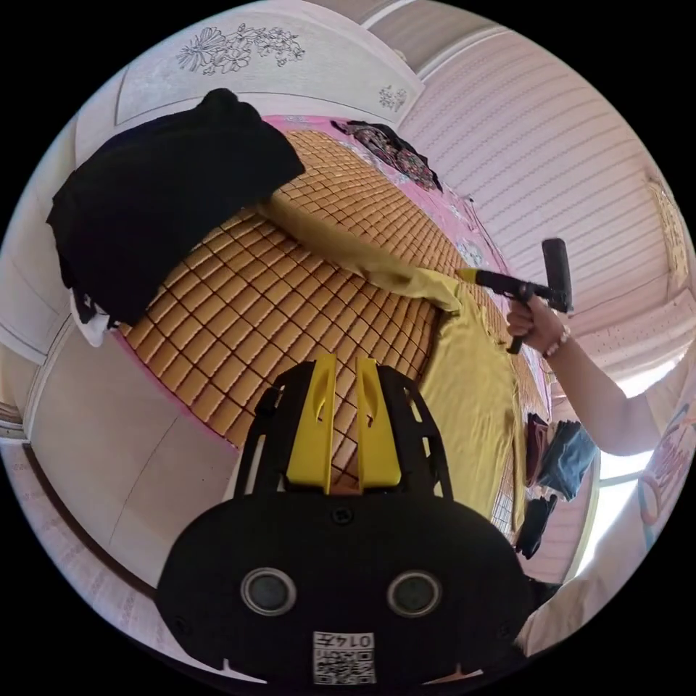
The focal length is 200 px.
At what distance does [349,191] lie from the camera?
42.2cm

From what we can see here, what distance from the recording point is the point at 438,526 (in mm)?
41

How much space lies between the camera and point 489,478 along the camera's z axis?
0.40 meters

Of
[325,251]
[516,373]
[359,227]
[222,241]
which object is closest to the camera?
[222,241]

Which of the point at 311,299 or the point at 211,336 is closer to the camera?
the point at 211,336

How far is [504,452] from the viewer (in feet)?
1.51

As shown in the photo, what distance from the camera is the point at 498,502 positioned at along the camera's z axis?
42.2cm

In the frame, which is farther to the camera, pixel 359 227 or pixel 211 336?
pixel 359 227

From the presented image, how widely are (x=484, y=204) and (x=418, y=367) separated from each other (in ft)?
6.02

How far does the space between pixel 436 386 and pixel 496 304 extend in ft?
2.24

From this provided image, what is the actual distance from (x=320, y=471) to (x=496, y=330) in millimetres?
829

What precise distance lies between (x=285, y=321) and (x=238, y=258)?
0.389 ft

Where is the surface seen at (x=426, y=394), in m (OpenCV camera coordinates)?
(0.131, 0.065, 0.331)

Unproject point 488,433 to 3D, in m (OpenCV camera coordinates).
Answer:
(0.353, 0.197, 0.430)

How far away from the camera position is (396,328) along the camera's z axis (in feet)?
1.14

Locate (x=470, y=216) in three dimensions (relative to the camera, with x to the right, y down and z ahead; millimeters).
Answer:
(862, -993, 1101)

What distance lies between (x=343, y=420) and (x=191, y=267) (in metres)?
0.29

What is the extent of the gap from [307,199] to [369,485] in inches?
18.40

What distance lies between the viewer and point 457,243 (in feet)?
2.35

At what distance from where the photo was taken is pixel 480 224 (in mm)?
1208

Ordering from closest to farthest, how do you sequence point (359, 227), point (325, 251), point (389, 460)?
point (389, 460) < point (325, 251) < point (359, 227)

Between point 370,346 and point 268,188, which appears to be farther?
point 370,346

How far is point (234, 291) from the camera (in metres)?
0.23
